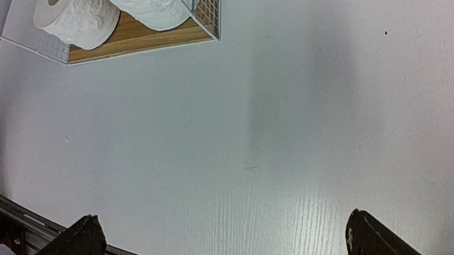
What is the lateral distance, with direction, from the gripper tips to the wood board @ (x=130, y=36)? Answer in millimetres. 142 mm to the left to line up with the wood board @ (x=130, y=36).
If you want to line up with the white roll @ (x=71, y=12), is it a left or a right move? Left, that's it.
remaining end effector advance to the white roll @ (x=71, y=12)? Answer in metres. Around 0.306 m to go.
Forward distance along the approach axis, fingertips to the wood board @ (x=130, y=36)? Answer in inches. 13.9 in from the fingertips.
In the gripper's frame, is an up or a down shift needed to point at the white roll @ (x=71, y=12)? In the gripper frame, the vertical direction toward the white roll @ (x=71, y=12) is up.
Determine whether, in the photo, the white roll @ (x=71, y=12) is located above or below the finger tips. The white roll @ (x=71, y=12) appears above the finger tips in the photo.
